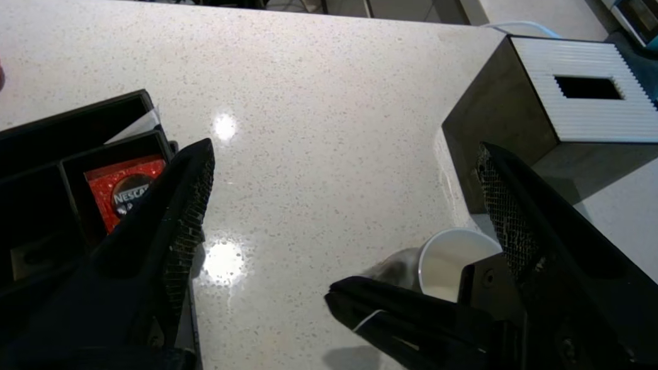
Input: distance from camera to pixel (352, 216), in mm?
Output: 449
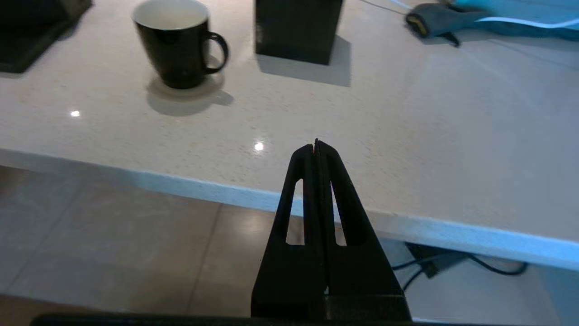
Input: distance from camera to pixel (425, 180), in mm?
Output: 342
